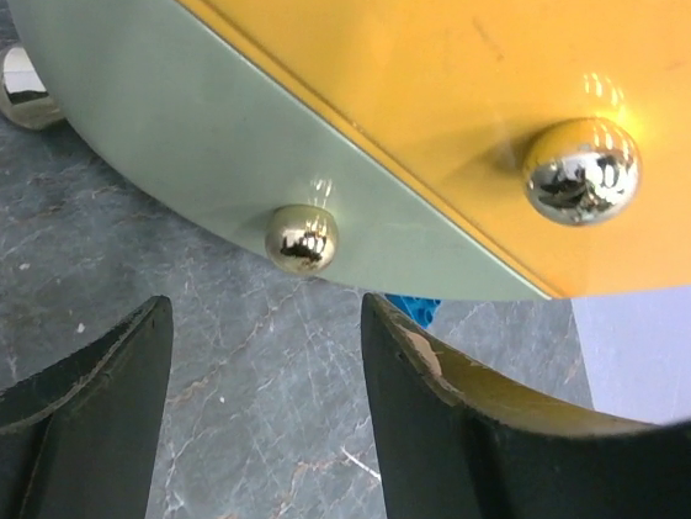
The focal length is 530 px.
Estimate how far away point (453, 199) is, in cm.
14.3
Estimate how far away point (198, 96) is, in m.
0.116
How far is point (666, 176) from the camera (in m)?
0.124
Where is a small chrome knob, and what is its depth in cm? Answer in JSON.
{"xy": [580, 169], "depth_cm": 10.8}
